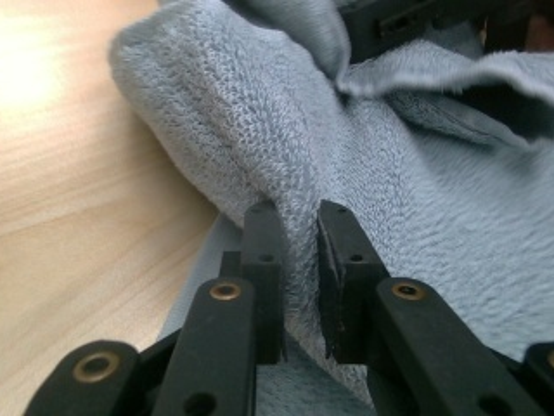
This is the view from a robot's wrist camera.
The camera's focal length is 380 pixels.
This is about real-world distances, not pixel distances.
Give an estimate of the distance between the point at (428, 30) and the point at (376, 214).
9.3 centimetres
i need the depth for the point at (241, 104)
11.0 centimetres
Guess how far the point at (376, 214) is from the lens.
15.2 centimetres
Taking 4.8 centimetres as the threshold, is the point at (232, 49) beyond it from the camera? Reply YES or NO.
YES
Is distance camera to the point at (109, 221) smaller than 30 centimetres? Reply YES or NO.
YES
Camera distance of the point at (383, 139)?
17.8 centimetres
